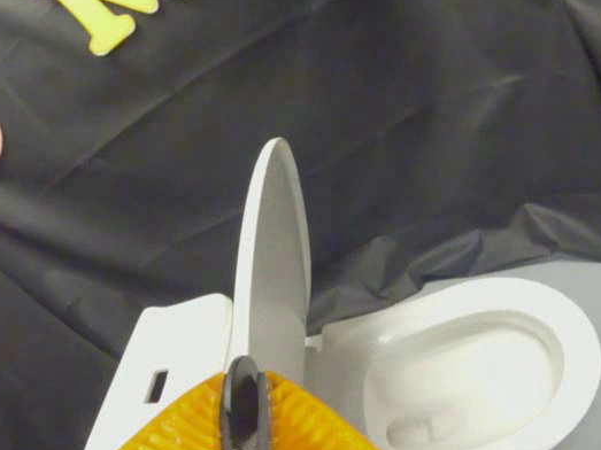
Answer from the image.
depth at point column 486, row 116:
856 mm.
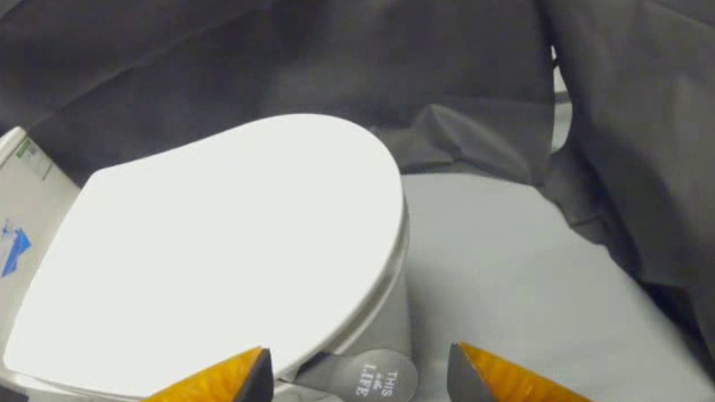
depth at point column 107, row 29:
641 mm.
